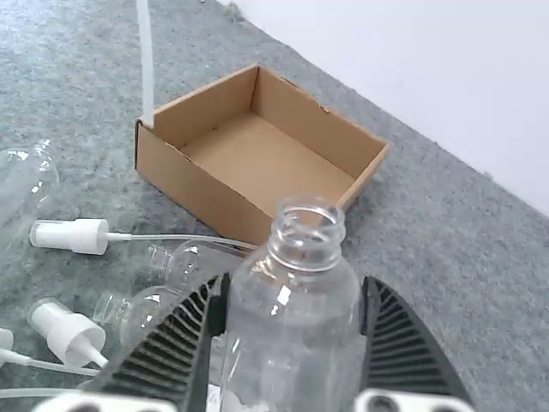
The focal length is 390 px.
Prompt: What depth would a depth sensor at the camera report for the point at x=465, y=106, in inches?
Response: 15.3 inches.

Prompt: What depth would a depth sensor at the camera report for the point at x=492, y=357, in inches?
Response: 10.6 inches.

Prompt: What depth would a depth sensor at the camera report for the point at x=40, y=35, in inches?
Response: 15.4 inches.

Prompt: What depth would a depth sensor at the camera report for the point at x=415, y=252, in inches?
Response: 12.3 inches.

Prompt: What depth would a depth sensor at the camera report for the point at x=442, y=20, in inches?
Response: 14.8 inches.

